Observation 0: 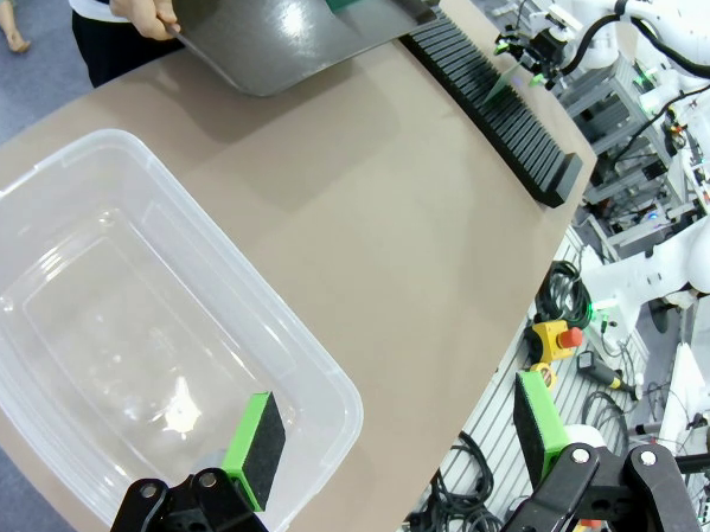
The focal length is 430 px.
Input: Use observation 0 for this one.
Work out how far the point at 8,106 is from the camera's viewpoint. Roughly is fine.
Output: About 44 inches.
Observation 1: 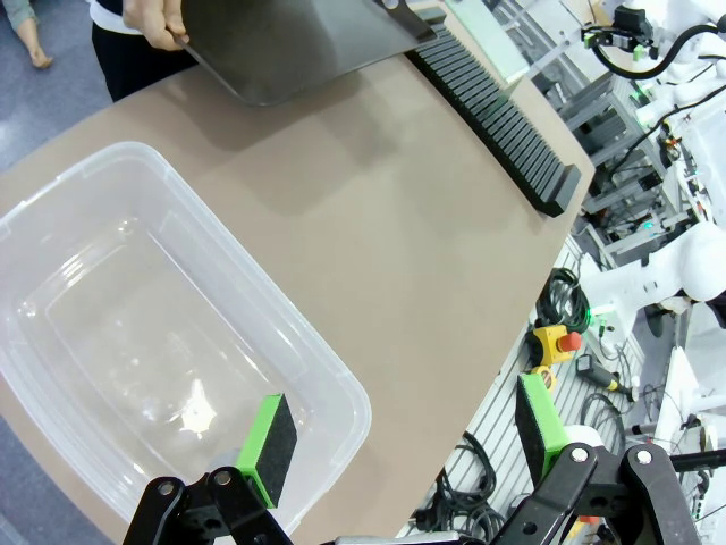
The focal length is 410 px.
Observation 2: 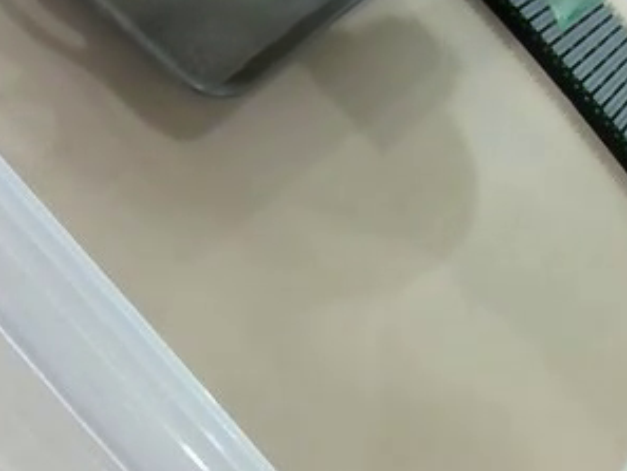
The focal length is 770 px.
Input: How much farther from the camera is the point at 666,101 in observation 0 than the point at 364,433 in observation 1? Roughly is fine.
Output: 58 inches.
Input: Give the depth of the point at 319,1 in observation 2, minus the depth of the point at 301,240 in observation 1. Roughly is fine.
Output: 3 inches.
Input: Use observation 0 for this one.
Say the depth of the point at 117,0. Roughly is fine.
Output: About 13 inches.
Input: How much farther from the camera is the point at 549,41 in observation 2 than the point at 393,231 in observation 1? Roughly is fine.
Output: 7 inches.
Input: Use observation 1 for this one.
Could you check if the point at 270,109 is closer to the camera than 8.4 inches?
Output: No.
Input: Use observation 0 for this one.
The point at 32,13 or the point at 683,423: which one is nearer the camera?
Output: The point at 683,423.
